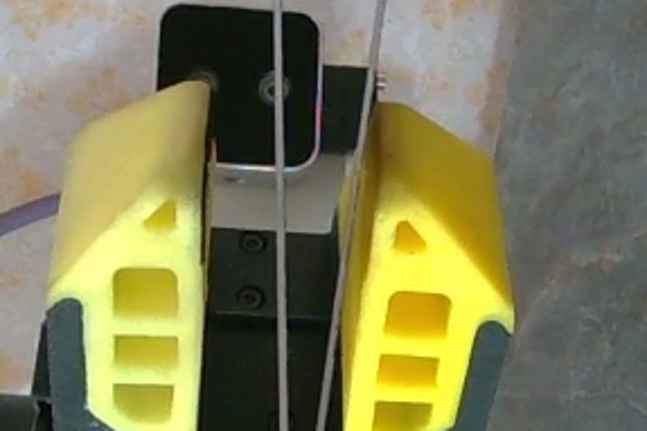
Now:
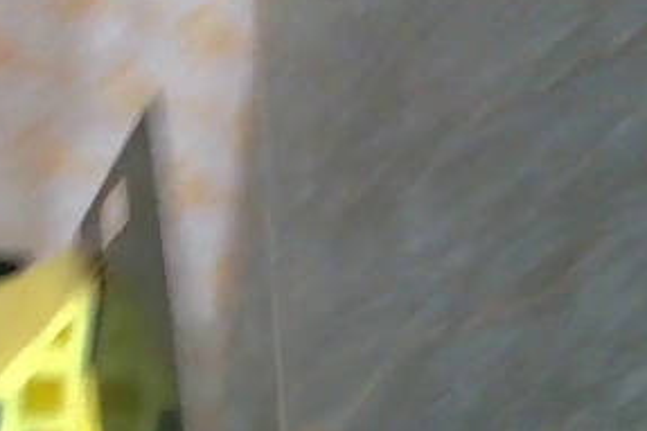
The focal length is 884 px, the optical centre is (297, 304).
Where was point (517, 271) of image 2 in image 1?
out of view
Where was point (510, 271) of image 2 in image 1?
out of view
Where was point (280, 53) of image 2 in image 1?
out of view
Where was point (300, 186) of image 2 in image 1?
out of view
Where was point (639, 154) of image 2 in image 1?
out of view
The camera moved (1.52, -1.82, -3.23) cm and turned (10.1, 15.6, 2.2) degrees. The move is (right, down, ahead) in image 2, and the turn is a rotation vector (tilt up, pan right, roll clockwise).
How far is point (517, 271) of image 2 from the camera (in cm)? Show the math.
Same point in image 1: out of view, so can't triangulate
Depth ~ 38.4 cm
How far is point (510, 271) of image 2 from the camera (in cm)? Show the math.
Same point in image 1: out of view, so can't triangulate
Depth ~ 38.9 cm
